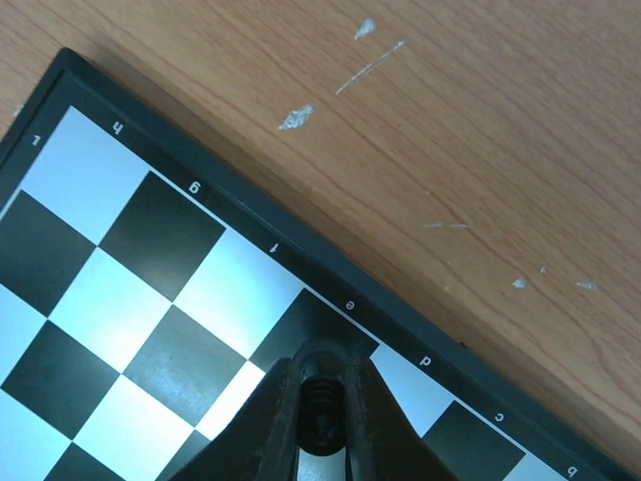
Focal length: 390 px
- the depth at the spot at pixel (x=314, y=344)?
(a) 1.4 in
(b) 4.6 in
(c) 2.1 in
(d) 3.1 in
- (b) 4.6 in
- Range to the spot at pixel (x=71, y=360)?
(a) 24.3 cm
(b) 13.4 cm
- (b) 13.4 cm
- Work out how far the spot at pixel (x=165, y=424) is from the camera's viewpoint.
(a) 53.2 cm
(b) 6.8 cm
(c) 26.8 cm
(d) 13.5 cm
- (d) 13.5 cm
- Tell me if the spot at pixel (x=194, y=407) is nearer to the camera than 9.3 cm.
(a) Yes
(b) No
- (b) No
